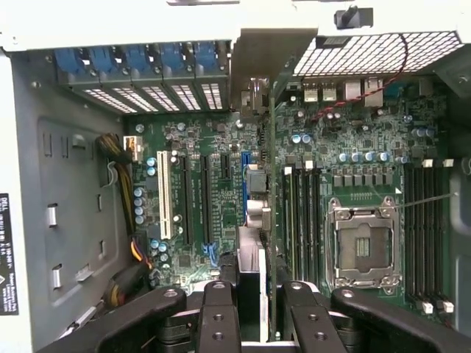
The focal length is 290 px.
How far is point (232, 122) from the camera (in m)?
0.29
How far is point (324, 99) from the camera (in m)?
0.27
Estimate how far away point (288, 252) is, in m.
0.29
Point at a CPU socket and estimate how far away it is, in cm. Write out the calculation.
Location: (365, 232)
Edges: (362, 207), (364, 287)
Size in pixels = sqrt((364 - 362)^2 + (287 - 207)^2) = 80 px
Actual size ≈ 8.2 cm
Depth = focal length * actual size / size in pixels = 290 * 8.2 / 80 = 29.7 cm
